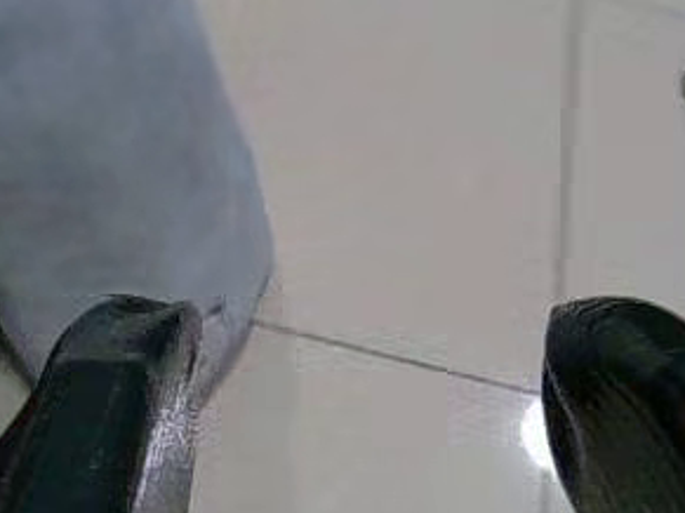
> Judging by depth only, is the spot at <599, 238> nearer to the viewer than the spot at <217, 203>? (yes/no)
no
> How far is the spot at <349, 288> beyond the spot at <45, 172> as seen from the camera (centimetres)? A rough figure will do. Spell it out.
thirty-one centimetres
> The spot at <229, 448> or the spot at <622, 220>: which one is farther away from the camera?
the spot at <622, 220>
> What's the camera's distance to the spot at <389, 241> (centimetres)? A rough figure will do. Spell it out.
eighty-five centimetres
